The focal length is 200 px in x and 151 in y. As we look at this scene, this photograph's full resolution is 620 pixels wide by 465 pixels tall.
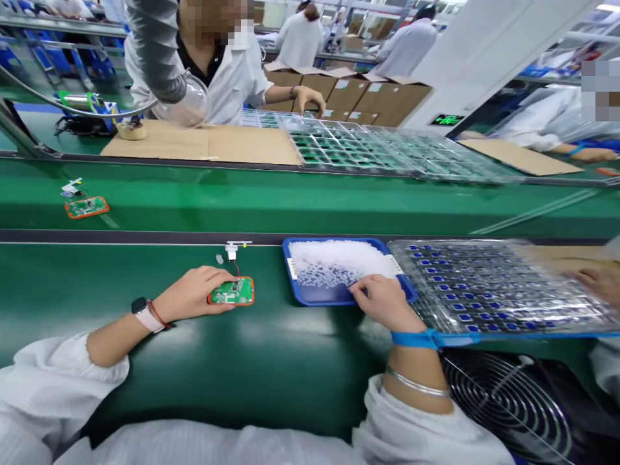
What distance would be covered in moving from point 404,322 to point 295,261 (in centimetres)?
18.8

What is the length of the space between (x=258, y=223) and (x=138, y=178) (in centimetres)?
59.0

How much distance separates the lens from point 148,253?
1.242 feet

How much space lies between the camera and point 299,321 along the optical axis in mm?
360

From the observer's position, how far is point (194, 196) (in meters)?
0.751

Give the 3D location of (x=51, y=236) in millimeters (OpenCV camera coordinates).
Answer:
(-584, 13, 296)

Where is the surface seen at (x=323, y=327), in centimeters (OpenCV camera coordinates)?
(1.8, 21.4, 37.2)

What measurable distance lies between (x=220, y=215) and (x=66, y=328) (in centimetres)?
71.5

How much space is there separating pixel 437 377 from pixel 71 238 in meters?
0.714

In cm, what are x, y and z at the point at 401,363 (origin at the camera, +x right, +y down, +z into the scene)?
(10.6, 21.9, 31.1)

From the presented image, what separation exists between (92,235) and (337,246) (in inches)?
22.30

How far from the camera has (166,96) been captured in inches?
14.40

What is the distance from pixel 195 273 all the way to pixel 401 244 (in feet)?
1.386

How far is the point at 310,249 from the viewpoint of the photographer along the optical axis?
1.435 ft

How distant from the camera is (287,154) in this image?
68.4cm

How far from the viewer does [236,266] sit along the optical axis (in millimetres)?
356

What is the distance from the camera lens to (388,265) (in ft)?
1.577

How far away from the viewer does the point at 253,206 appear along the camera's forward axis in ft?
2.853
